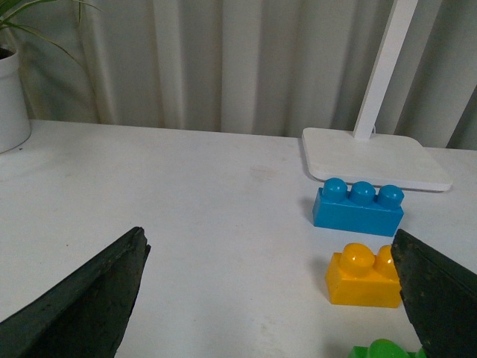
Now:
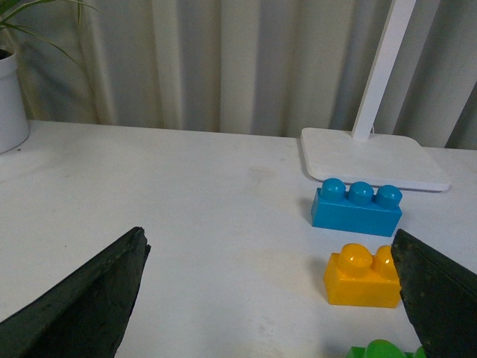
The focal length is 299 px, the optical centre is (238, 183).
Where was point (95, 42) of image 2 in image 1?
[97, 42]
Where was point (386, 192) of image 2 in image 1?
[388, 191]
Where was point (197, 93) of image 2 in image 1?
[199, 93]
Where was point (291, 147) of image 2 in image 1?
[293, 147]
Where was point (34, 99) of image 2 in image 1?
[35, 98]
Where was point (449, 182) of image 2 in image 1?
[450, 182]
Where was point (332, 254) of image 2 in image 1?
[334, 254]
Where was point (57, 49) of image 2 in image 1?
[59, 48]
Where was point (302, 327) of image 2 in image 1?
[304, 326]
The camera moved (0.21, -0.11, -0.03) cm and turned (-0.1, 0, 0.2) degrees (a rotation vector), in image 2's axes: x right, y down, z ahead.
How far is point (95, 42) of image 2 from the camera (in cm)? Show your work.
In image 1: (97, 42)
Lens distortion: small
With the camera's turn undone = (97, 42) rotated by (0.1, 0, -0.2) degrees = (96, 42)
Parallax in x = 96 − 95 = 1 px, too small to triangulate
Estimated depth ≈ 53.4 cm
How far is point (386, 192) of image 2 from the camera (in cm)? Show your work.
In image 1: (388, 191)
Lens distortion: small
With the camera's turn undone = (388, 191) rotated by (0.1, 0, -0.2) degrees = (388, 190)
Parallax in x = 388 − 386 = 2 px, too small to triangulate
Estimated depth ≈ 33.6 cm
